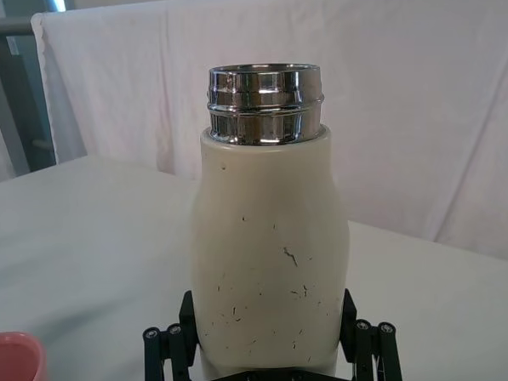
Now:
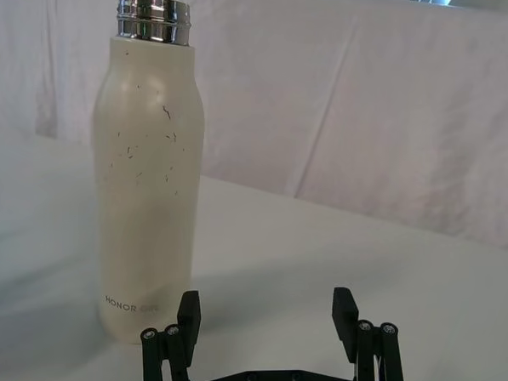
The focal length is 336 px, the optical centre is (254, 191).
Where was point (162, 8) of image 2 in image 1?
[277, 90]
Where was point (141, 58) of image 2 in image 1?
[247, 173]
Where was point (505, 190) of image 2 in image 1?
out of view
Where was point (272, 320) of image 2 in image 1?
out of view
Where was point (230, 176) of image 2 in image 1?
[354, 210]
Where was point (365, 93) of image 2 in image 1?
out of view
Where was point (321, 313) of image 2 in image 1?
out of view
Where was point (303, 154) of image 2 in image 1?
[453, 185]
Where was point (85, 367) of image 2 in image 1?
out of view
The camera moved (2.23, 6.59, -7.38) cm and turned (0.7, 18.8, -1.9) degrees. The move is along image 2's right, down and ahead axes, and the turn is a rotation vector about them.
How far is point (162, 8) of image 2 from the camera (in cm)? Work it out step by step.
In image 1: (277, 90)
Lens distortion: small
With the camera's turn undone = (277, 90) rotated by (-0.7, -18.8, 1.9) degrees = (168, 90)
Shift in y = 90 − 8 = 82 px
Pixels from centre = 90 − 191 = -101 px
Depth = (focal length × move down − pixels from centre × move ahead) ÷ shift = (336 × 6.59 − (-101) × (-7.38)) ÷ 82 = (2214.24 − 745.38) ÷ 82 = 1468.86 ÷ 82 = 17.9 cm
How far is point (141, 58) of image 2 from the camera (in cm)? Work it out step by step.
In image 1: (247, 173)
Lens distortion: small
With the camera's turn undone = (247, 173) rotated by (-0.7, -18.8, 1.9) degrees = (132, 174)
Shift in y = 174 − 58 = 116 px
Pixels from centre = 174 − 191 = -17 px
Depth = (focal length × move down − pixels from centre × move ahead) ÷ shift = (336 × 6.59 − (-17) × (-7.38)) ÷ 116 = (2214.24 − 125.46) ÷ 116 = 2088.78 ÷ 116 = 18.0 cm
